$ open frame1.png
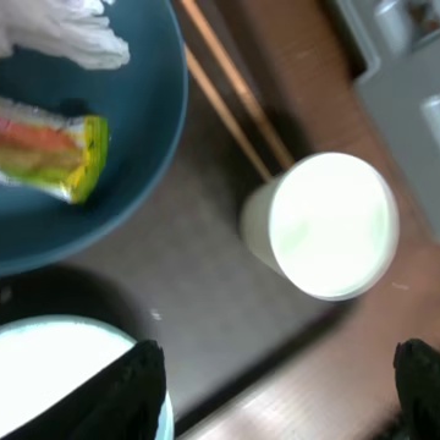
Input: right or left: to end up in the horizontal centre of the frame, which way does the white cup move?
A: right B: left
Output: B
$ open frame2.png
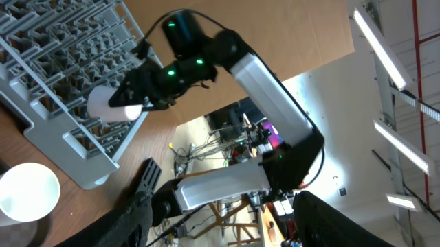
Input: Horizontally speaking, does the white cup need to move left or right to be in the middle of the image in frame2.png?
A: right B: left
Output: A
